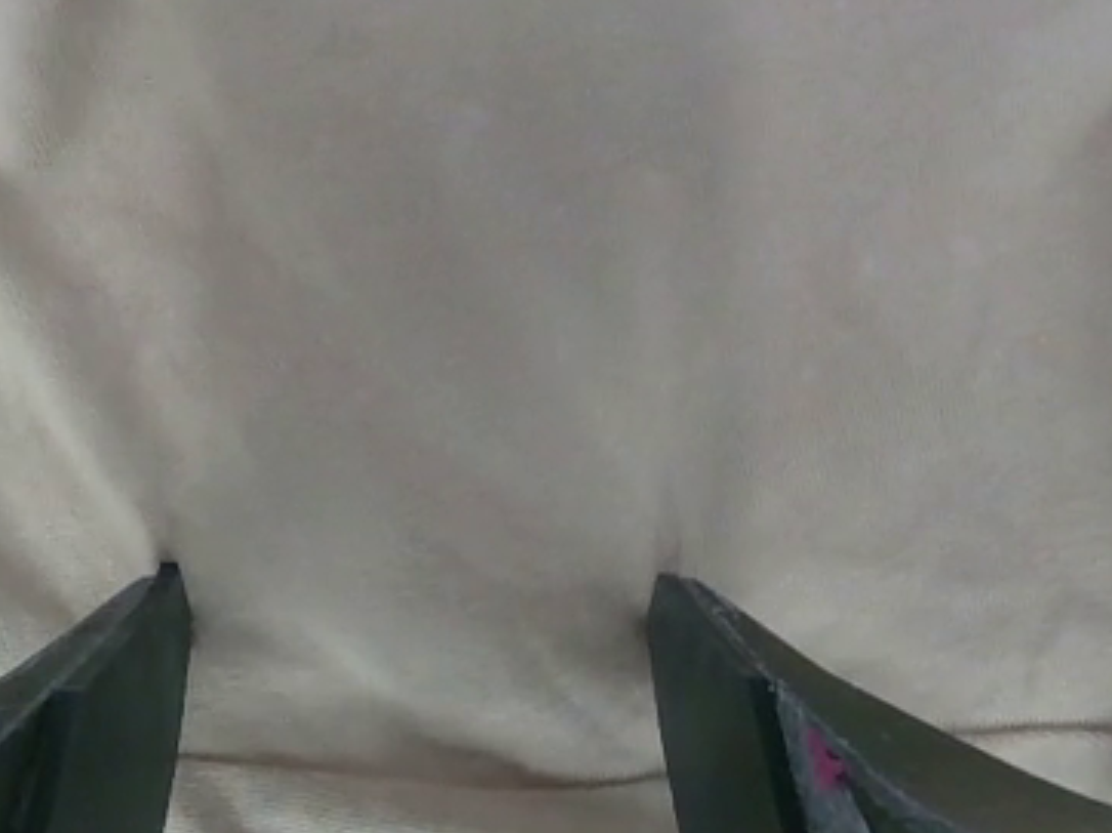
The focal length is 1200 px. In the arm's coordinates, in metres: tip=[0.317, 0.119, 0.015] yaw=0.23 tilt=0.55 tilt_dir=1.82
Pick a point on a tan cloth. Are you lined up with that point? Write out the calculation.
Tan cloth: pixel (428, 170)
Where the gripper would land: (418, 602)
Error right in the image ≈ 0.002 m
Error up in the image ≈ 0.052 m
Image right, in the arm's axes = (cos(yaw), sin(yaw)) = (cos(0.23), sin(0.23)) = (0.974, 0.228)
Image up, in the arm's axes = (-sin(yaw), cos(yaw)) = (-0.228, 0.974)
Move = error right * image right + error up * image up = 0.002 * (0.974, 0.228) + 0.052 * (-0.228, 0.974) = (-0.010, 0.051) m
Target = tip + move = (0.317, 0.119) + (-0.010, 0.051) = (0.307, 0.170) m
Length of the move = sqrt((-0.010)^2 + 0.051^2) = 0.052 m
Lined up (within 0.02 m)? 0.052 >= 0.02, so no
